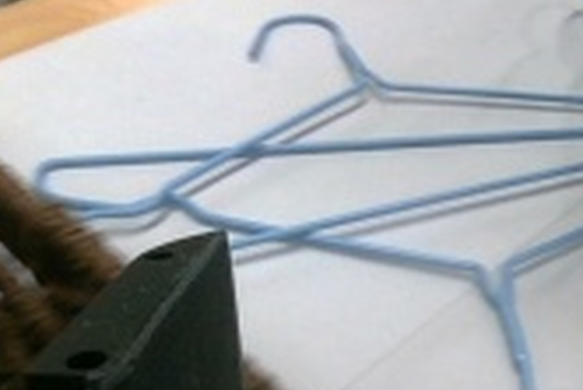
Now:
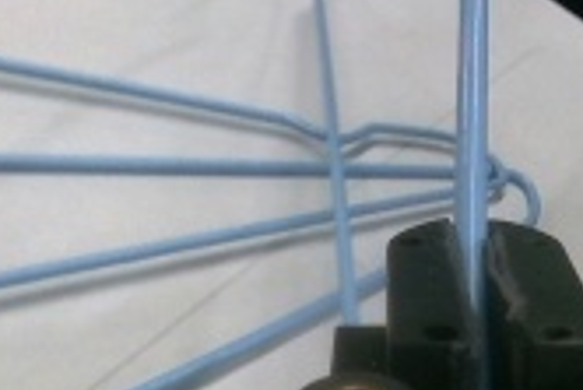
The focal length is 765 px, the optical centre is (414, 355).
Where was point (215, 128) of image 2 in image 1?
[566, 111]
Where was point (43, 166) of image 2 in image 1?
[475, 138]
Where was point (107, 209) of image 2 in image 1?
[513, 158]
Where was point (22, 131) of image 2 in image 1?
[458, 123]
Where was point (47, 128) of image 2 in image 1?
[471, 120]
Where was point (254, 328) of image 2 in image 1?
out of view
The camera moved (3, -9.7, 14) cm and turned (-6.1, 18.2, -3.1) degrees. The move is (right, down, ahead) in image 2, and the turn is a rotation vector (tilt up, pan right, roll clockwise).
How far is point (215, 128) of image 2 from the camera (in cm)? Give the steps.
Match in image 1: (566, 111)
Lens distortion: small
With the camera's turn undone = (566, 111) rotated by (6.1, -18.2, 3.1) degrees = (337, 24)
Parallax in x = 337 − 215 = 122 px
Pixels from centre = 337 − 414 = -77 px
Depth = (focal length × move right − pixels from centre × move ahead) / parallax = (765 × 3 − (-77) × 14) / 122 = (2295 − (-1078)) / 122 = 3373 / 122 = 27.6 cm
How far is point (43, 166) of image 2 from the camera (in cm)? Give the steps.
Match in image 1: (475, 138)
Lens distortion: small
With the camera's turn undone = (475, 138) rotated by (6.1, -18.2, 3.1) degrees = (241, 37)
Parallax in x = 241 − 43 = 198 px
Pixels from centre = 241 − 414 = -173 px
Depth = (focal length × move right − pixels from centre × move ahead) / parallax = (765 × 3 − (-173) × 14) / 198 = (2295 − (-2422)) / 198 = 4717 / 198 = 23.8 cm
